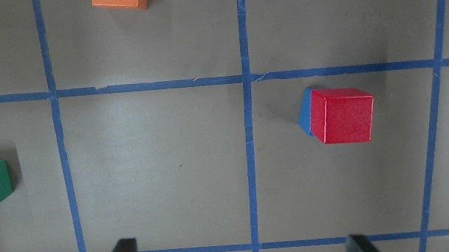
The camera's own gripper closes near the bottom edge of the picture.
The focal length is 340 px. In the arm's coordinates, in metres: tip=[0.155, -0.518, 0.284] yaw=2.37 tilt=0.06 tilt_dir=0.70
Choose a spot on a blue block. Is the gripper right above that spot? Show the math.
Blue block: pixel (305, 113)
Spot straight below the gripper: (225, 127)
Error right in the image: about 0.096 m
Error up in the image: about 0.018 m
Image right, in the arm's axes = (cos(yaw), sin(yaw)) = (cos(2.37), sin(2.37)) = (-0.717, 0.697)
Image up, in the arm's axes = (-sin(yaw), cos(yaw)) = (-0.697, -0.717)
Move = error right * image right + error up * image up = 0.096 * (-0.717, 0.697) + 0.018 * (-0.697, -0.717) = (-0.081, 0.054) m
Goal = tip + move = (0.155, -0.518) + (-0.081, 0.054) = (0.074, -0.464) m
Length of the move = sqrt((-0.081)^2 + 0.054^2) = 0.097 m
Lined up (within 0.02 m)? 0.097 >= 0.02, so no
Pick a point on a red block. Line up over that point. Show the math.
Red block: pixel (341, 111)
Spot straight below the gripper: (225, 127)
Error right in the image: about 0.114 m
Error up in the image: about 0.032 m
Image right, in the arm's axes = (cos(yaw), sin(yaw)) = (cos(2.37), sin(2.37)) = (-0.717, 0.697)
Image up, in the arm's axes = (-sin(yaw), cos(yaw)) = (-0.697, -0.717)
Move = error right * image right + error up * image up = 0.114 * (-0.717, 0.697) + 0.032 * (-0.697, -0.717) = (-0.104, 0.057) m
Goal = tip + move = (0.155, -0.518) + (-0.104, 0.057) = (0.051, -0.461) m
Length of the move = sqrt((-0.104)^2 + 0.057^2) = 0.119 m
Already lined up (within 0.02 m)? 0.119 >= 0.02, so no
